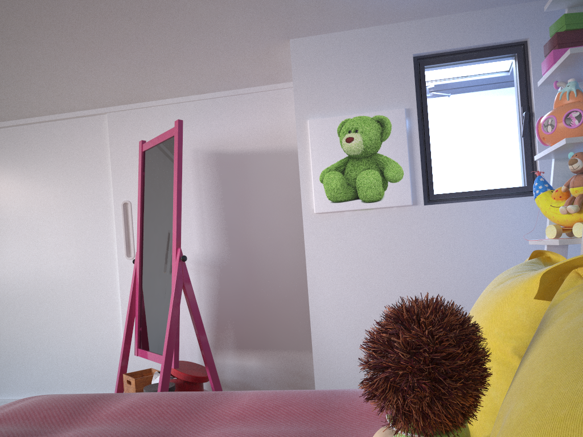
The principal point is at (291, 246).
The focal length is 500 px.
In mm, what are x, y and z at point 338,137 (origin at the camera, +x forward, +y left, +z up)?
(2343, -218, 503)

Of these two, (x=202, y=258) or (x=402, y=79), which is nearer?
(x=402, y=79)

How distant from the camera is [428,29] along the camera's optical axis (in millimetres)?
2278

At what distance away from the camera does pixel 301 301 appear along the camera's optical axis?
278cm

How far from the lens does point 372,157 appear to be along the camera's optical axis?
2.31 metres

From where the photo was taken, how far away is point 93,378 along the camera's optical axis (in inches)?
120

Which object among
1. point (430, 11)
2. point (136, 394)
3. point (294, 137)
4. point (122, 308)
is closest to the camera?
point (136, 394)

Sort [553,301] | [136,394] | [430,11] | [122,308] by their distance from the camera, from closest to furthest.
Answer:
[553,301] < [136,394] < [430,11] < [122,308]

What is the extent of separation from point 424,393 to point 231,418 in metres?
0.71

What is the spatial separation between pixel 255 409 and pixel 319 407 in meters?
0.15

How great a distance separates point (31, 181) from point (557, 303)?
3177 mm

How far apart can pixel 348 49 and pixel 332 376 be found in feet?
5.03

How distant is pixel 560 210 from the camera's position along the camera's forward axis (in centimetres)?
161

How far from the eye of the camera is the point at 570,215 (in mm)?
1620

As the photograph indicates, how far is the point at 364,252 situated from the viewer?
234 cm

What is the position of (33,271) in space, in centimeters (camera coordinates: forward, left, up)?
(312, 160, -15)

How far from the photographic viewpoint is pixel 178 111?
2903 millimetres

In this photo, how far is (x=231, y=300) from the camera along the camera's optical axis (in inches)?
112

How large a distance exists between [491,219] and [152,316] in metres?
1.66

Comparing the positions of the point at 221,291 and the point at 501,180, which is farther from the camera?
the point at 221,291

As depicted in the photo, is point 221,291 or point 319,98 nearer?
point 319,98

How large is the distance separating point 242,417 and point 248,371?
1685 mm

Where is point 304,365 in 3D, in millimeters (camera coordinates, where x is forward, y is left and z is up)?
(2776, -74, -658)
